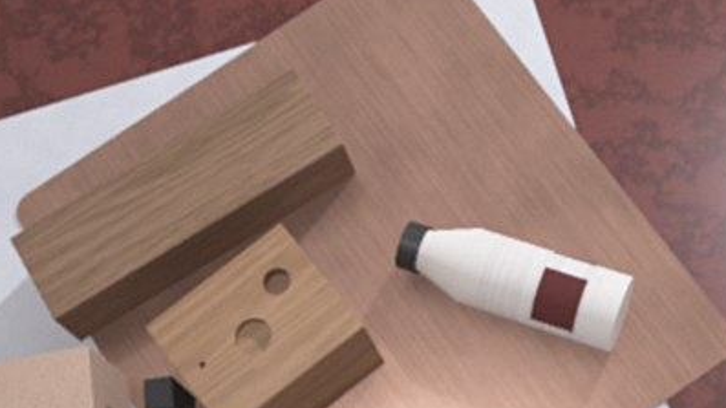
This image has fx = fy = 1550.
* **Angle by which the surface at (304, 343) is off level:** 0 deg
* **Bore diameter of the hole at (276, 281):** 1.6 cm
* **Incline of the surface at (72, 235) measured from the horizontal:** 0 deg
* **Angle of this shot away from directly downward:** 23 deg
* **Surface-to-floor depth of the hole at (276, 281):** 1.1 cm
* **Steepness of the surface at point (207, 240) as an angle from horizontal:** 90 deg
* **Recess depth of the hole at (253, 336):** 0.7 cm
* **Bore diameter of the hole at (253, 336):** 2.2 cm
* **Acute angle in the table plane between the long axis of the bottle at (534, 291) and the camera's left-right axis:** 22 deg
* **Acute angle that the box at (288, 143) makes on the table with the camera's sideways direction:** 30 deg
